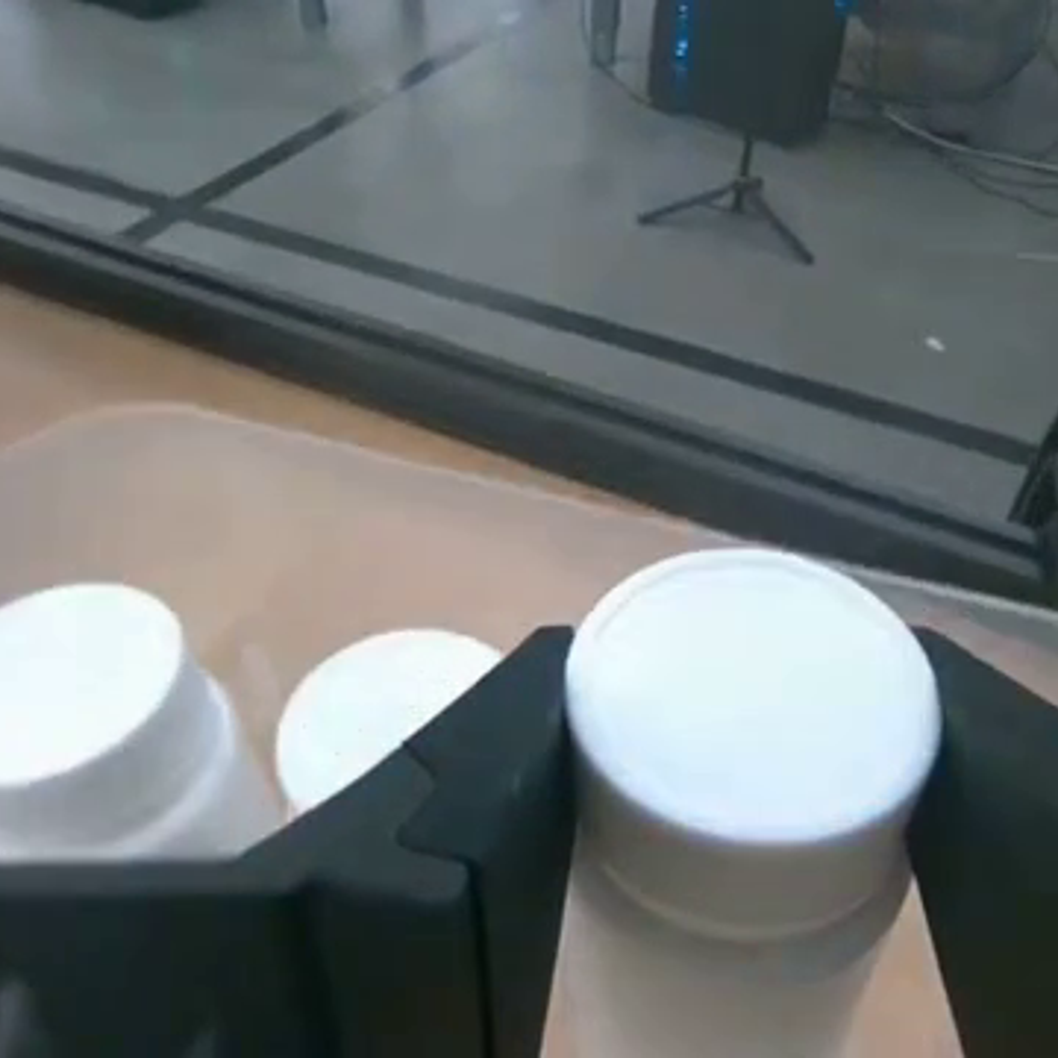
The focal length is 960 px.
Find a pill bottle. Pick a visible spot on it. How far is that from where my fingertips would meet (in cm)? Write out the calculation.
Where the fingertips would meet: pixel (733, 692), depth ≈ 10.9 cm
Pill bottle: pixel (753, 736), depth ≈ 8.6 cm
Forward = object depth - fingertip depth = 8.6 - 10.9 = -2.3 cm
Right of the fingertips ≈ 0.0 cm
Down from the fingertips ≈ 0.0 cm
Straight-line distance = √(forward² + right² + down²) = √((-2.3)² + 0.0² + 0.0²) = 2.3 cm
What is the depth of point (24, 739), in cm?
12.6
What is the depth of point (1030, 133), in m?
2.741
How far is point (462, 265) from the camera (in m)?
2.023
